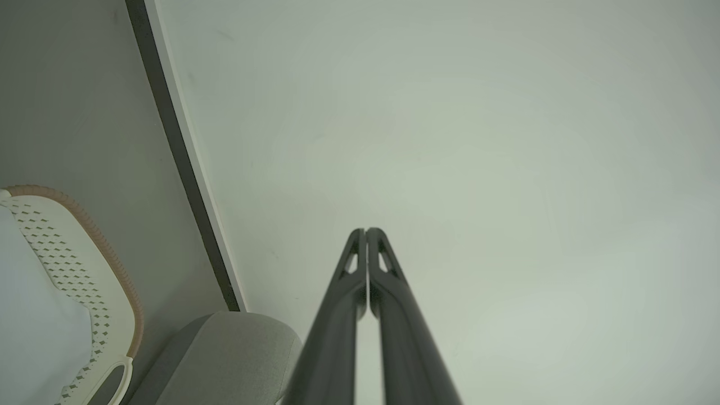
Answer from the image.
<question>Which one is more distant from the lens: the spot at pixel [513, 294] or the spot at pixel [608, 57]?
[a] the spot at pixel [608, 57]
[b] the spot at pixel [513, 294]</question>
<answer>b</answer>
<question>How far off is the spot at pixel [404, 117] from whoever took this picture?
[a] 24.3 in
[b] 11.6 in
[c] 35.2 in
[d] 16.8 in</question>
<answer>a</answer>
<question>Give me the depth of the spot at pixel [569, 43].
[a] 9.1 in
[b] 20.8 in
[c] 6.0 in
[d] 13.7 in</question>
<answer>b</answer>
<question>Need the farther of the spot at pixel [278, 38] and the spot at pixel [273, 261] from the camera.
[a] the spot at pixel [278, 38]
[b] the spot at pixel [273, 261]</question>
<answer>b</answer>
